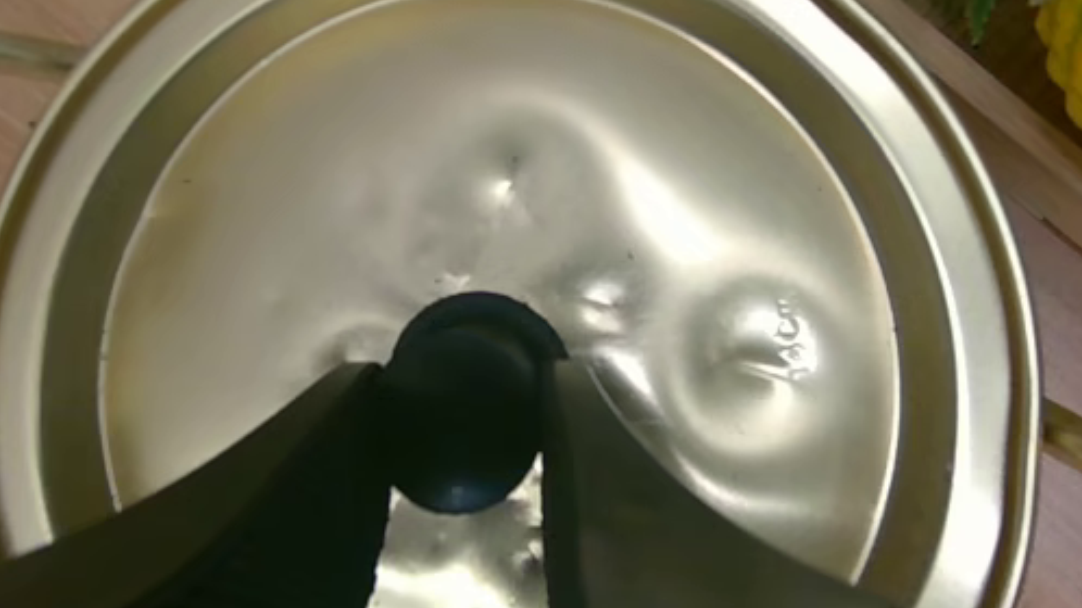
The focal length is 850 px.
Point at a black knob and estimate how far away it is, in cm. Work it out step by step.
Position in the image: (468, 391)
Endpoints: (435, 510), (488, 293)
Span in pixels = sqrt((488 - 435)**2 + (510 - 293)**2) = 223 px
Real span ~ 3.2 cm
Distance = focal length * real span / span in pixels = 850 * 3.2 / 223 = 12.2 cm
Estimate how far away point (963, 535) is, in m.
0.128
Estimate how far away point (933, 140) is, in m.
0.133
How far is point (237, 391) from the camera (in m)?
0.143
